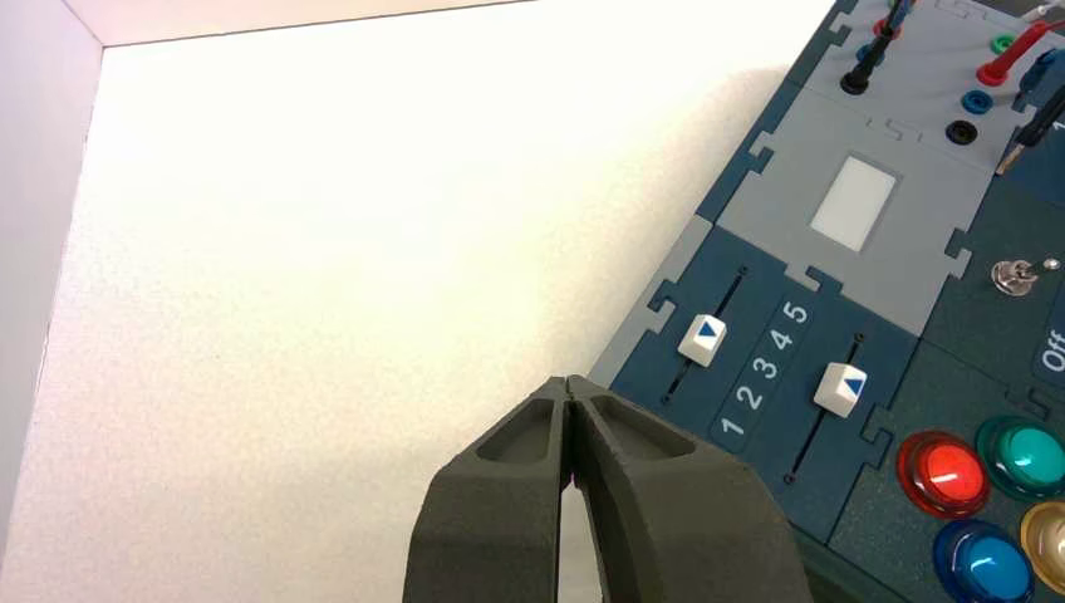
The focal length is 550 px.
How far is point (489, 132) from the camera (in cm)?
37.5
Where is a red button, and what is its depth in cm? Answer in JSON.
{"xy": [942, 469], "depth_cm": 20.1}
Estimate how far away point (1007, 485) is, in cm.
20.5
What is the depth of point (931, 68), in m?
0.282
